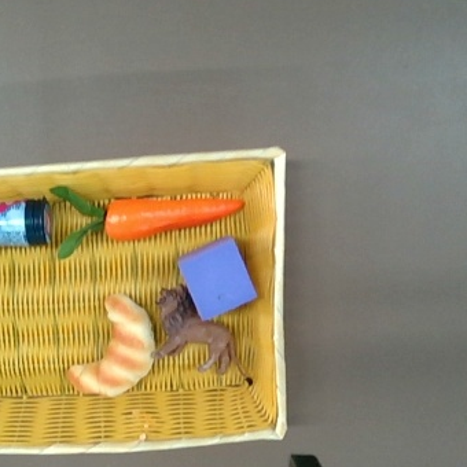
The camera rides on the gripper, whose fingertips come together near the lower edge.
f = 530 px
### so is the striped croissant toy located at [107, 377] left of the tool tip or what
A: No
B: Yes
B

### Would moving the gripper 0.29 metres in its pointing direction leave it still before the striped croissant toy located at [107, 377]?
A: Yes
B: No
A

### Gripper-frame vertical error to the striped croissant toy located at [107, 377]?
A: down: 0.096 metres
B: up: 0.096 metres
A

